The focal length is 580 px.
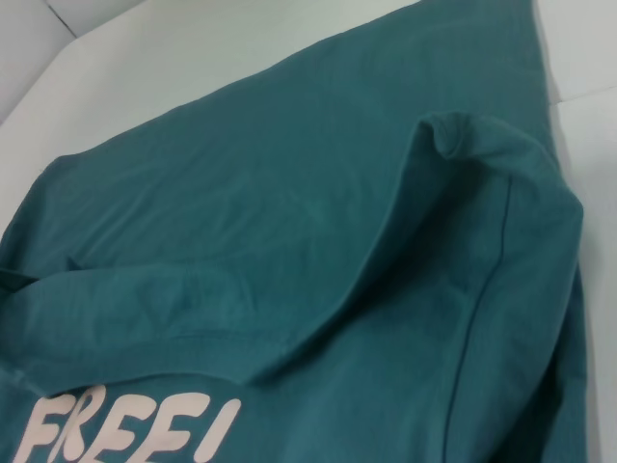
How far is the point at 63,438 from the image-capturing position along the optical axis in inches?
13.99

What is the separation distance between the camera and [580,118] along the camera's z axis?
316 mm

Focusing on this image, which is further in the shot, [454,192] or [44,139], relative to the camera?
[44,139]

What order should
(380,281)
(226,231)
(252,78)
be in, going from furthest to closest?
(252,78) > (226,231) > (380,281)

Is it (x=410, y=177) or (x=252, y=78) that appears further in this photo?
(x=252, y=78)

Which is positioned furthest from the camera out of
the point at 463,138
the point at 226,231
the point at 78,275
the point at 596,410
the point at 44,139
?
the point at 44,139

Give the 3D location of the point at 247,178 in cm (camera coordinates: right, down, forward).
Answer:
(-5.2, -4.3, 45.1)

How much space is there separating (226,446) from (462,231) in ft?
0.519

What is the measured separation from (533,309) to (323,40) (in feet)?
1.226

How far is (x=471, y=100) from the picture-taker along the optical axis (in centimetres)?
36.9

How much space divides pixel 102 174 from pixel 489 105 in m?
0.407

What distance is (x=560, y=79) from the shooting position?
344mm

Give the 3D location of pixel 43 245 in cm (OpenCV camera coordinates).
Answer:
(-25.8, 1.1, 56.3)

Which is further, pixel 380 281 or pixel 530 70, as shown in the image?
pixel 530 70

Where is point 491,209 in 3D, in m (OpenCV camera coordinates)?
(0.088, -0.012, 0.292)

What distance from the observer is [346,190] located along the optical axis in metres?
0.376

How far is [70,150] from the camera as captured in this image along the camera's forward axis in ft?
2.337

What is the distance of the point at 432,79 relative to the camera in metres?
0.408

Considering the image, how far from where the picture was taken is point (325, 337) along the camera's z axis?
0.300m

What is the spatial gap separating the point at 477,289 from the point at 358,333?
6.1 centimetres

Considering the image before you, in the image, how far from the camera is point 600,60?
33.8 centimetres

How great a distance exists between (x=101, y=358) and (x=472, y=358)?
0.253 metres

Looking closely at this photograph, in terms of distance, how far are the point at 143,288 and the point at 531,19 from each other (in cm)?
32.6
